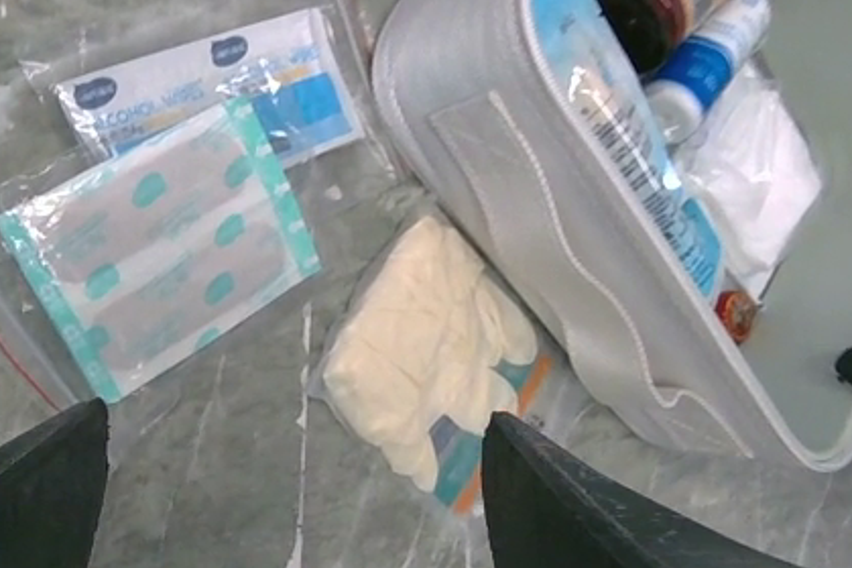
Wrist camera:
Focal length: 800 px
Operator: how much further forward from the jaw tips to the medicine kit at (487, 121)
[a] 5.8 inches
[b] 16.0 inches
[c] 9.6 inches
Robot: a
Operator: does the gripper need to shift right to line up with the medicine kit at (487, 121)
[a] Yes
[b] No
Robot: a
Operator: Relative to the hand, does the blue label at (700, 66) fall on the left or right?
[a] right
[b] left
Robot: a
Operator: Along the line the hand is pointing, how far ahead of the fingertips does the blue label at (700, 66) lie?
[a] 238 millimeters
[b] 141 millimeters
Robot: a
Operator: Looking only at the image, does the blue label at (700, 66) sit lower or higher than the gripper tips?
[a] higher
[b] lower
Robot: a
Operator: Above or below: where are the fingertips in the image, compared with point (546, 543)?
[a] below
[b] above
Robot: b
